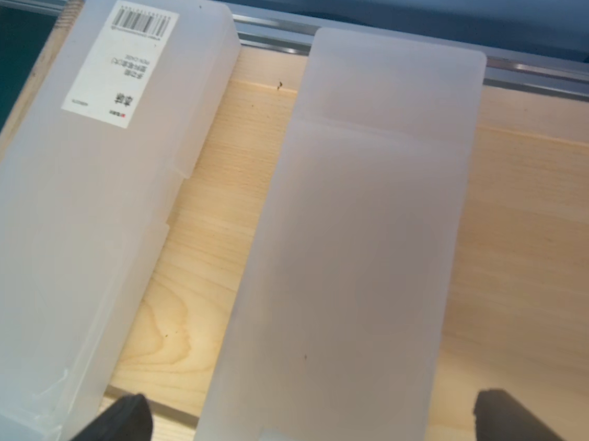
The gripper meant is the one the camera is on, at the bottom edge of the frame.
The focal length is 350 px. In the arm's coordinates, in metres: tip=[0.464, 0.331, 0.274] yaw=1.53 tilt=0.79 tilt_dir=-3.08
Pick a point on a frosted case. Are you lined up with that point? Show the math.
Frosted case: pixel (363, 248)
Where the gripper would land if it went straight down: (313, 410)
Error right in the picture ≈ 0.019 m
Error up in the picture ≈ 0.052 m
Picture right, in the arm's axes = (cos(yaw), sin(yaw)) = (cos(1.53), sin(1.53)) = (0.041, 0.999)
Picture up, in the arm's axes = (-sin(yaw), cos(yaw)) = (-0.999, 0.041)
Move = error right × picture right + error up × picture up = 0.019 × (0.041, 0.999) + 0.052 × (-0.999, 0.041) = (-0.051, 0.021) m
New position = tip + move = (0.464, 0.331) + (-0.051, 0.021) = (0.413, 0.352) m
Length of the move = √((-0.051)² + 0.021²) = 0.055 m
Lined up (within 0.02 m)? 0.055 ≥ 0.02, so no
